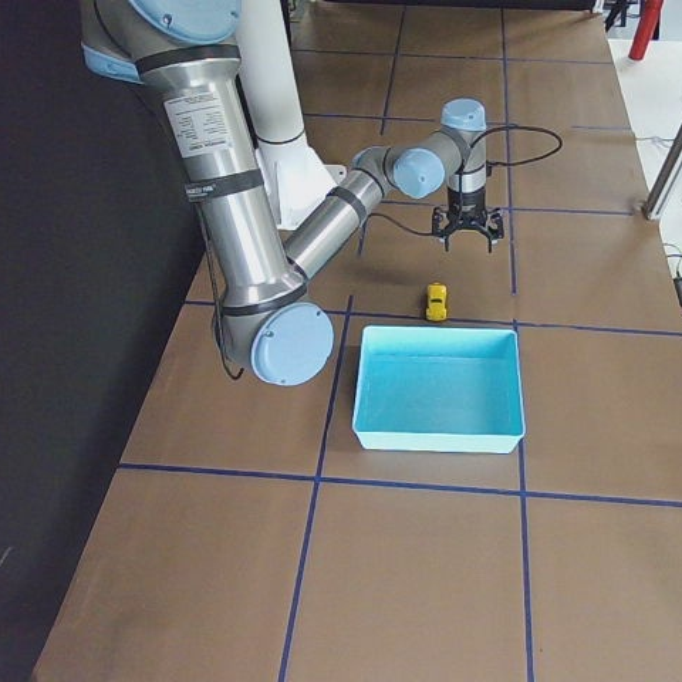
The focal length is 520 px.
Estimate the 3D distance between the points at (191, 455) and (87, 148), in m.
0.618
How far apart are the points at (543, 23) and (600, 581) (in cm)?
203.8
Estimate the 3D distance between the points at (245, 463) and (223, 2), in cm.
78.9
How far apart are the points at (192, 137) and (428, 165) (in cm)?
37.0
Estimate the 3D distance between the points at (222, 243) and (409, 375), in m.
0.582
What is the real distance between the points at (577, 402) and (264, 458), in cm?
65.7
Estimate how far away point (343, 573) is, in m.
0.929
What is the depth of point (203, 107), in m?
0.591
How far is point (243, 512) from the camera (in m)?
0.987
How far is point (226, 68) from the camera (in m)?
0.591
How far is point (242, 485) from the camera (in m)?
1.015
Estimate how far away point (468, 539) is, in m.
0.959
